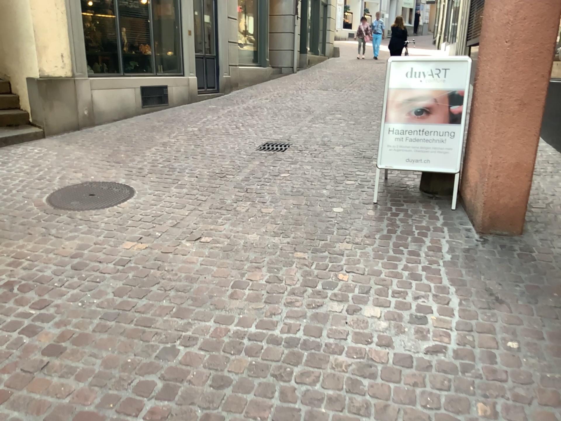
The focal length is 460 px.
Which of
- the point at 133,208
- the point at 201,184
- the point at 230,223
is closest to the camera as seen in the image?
the point at 230,223

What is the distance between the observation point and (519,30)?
2850 mm

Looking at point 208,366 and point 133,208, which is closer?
point 208,366

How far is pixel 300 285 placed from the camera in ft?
8.73

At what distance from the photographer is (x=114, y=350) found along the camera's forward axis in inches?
85.0

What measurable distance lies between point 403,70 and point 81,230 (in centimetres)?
276

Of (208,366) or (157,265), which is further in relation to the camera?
(157,265)

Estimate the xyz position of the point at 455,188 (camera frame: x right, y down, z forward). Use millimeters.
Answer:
(1427, -176, 3684)

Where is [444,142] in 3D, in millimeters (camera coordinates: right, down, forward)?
(1315, -530, 3615)

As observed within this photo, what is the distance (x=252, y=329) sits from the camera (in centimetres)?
229

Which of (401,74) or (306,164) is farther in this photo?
(306,164)

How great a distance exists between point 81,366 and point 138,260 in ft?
3.32

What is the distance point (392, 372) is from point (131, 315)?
52.6 inches

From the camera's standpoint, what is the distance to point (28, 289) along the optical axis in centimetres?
267

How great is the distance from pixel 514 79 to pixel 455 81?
0.67 metres

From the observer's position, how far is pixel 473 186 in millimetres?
3189

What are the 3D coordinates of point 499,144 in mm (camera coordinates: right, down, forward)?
(1455, -429, 3020)

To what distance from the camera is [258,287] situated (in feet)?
8.72

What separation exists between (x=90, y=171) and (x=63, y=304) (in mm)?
2542

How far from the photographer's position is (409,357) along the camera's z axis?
6.77 ft

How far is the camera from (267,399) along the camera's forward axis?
186 centimetres

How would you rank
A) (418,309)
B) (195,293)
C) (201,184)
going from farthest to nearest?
(201,184), (195,293), (418,309)

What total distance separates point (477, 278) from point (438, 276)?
217 mm
